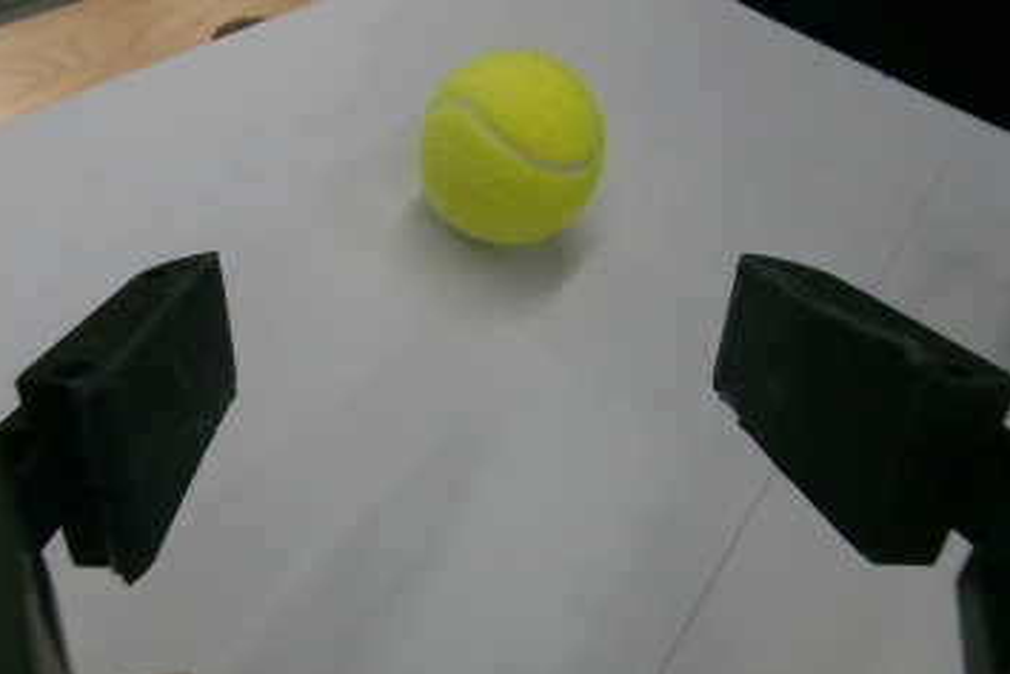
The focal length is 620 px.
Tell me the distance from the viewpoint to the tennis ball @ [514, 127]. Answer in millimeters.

roughly 191 millimeters

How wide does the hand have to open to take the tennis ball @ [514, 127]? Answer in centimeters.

roughly 6.1 centimeters

